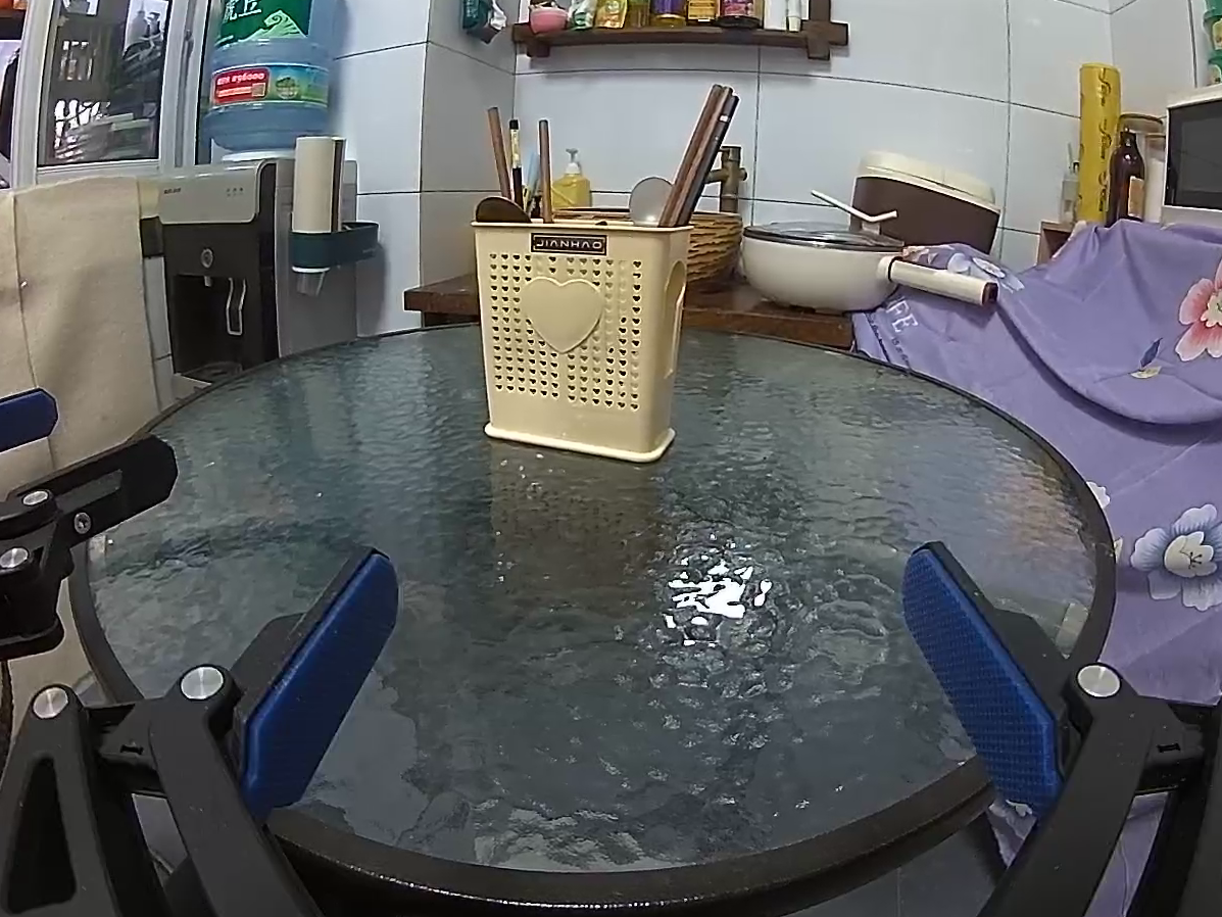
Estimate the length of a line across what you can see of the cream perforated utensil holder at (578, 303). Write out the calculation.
Real span ~ 15.7 cm
Edge pixels: (564, 448), (582, 222)
Span in the image = sqrt((582 - 564)**2 + (448 - 222)**2) = 227 px
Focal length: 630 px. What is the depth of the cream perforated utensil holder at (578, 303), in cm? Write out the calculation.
Depth = focal length * real span / span in the image = 630 * 15.7 / 227 = 43.6 cm
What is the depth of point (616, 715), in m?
0.204
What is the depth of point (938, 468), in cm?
42.5
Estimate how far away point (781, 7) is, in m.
1.182
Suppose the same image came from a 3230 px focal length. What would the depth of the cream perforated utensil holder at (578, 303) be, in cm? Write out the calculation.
Depth = focal length * real span / span in the image = 3230 * 15.7 / 227 = 223.4 cm
